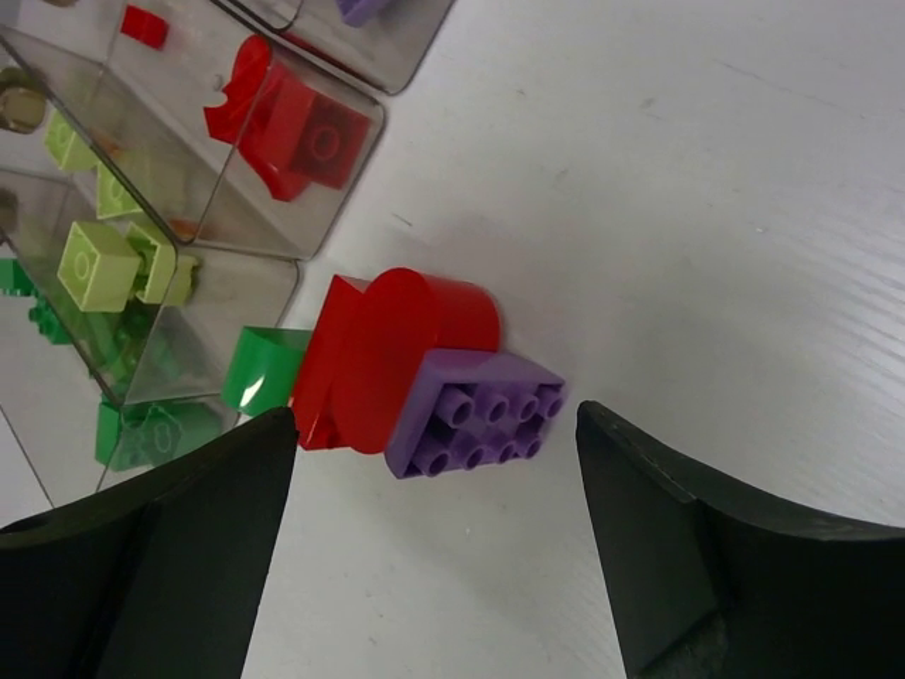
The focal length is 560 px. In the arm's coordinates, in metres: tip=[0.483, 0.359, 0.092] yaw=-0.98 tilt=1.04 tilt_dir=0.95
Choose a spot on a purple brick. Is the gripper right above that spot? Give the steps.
Purple brick: pixel (478, 409)
Where the gripper would land: (438, 415)
Offset right in the image ≈ 0.004 m
Offset up in the image ≈ 0.001 m
Image right, in the arm's axes = (cos(yaw), sin(yaw)) = (cos(-0.98), sin(-0.98)) = (0.557, -0.830)
Image up, in the arm's axes = (-sin(yaw), cos(yaw)) = (0.830, 0.557)
Move = offset right × image right + offset up × image up = 0.004 × (0.557, -0.830) + 0.001 × (0.830, 0.557) = (0.003, -0.003) m
New position = tip + move = (0.483, 0.359) + (0.003, -0.003) = (0.486, 0.356) m
Length of the move = √(0.003² + (-0.003)²) = 0.004 m
Lined up (within 0.02 m)? 0.004 < 0.02, so yes
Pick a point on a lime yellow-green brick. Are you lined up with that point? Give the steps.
Lime yellow-green brick: pixel (99, 265)
Where the gripper would land: (438, 415)
Offset right in the image ≈ -0.188 m
Offset up in the image ≈ 0.064 m
Image right, in the arm's axes = (cos(yaw), sin(yaw)) = (cos(-0.98), sin(-0.98)) = (0.557, -0.830)
Image up, in the arm's axes = (-sin(yaw), cos(yaw)) = (0.830, 0.557)
Move = offset right × image right + offset up × image up = -0.188 × (0.557, -0.830) + 0.064 × (0.830, 0.557) = (-0.052, 0.192) m
New position = tip + move = (0.483, 0.359) + (-0.052, 0.192) = (0.431, 0.551) m
Length of the move = √((-0.052)² + 0.192²) = 0.199 m
Lined up (within 0.02 m)? 0.199 ≥ 0.02, so no
